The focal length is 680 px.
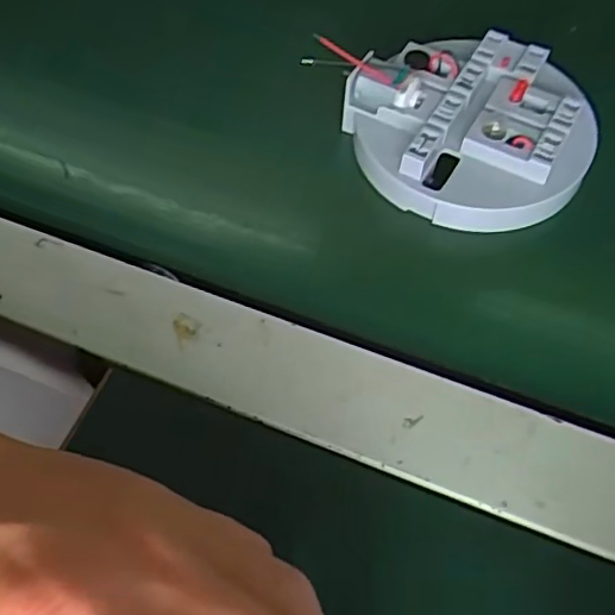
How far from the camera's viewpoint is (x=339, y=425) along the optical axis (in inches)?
9.07

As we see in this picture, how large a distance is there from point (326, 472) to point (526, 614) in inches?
2.90

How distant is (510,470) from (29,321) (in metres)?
0.177

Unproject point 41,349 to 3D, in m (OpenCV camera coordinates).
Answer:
(-0.101, 0.016, 0.259)

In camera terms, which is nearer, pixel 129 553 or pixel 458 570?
pixel 129 553

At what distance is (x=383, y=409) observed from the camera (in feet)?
0.765

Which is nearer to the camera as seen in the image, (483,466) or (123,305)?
(483,466)

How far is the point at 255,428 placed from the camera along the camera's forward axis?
9.20 inches

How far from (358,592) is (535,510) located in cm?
6.2

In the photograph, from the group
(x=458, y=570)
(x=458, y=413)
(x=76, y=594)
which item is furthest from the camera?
(x=458, y=413)

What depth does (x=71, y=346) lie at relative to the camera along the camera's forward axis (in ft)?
0.811

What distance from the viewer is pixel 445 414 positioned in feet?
0.768

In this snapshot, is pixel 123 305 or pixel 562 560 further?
pixel 123 305

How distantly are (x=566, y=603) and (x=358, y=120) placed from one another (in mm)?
209

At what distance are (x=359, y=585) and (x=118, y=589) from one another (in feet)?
0.288

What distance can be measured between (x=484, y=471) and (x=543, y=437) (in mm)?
24

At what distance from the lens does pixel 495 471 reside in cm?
22.4

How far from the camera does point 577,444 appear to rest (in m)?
0.229

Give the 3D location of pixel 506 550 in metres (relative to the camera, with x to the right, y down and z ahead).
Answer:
(0.062, 0.076, 0.214)

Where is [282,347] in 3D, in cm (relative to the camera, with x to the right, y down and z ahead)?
(-0.9, 1.5, 24.8)

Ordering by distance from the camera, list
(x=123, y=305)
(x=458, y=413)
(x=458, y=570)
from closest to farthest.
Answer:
(x=458, y=570)
(x=458, y=413)
(x=123, y=305)

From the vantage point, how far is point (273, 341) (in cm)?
25.0

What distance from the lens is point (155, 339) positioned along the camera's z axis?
0.249 metres
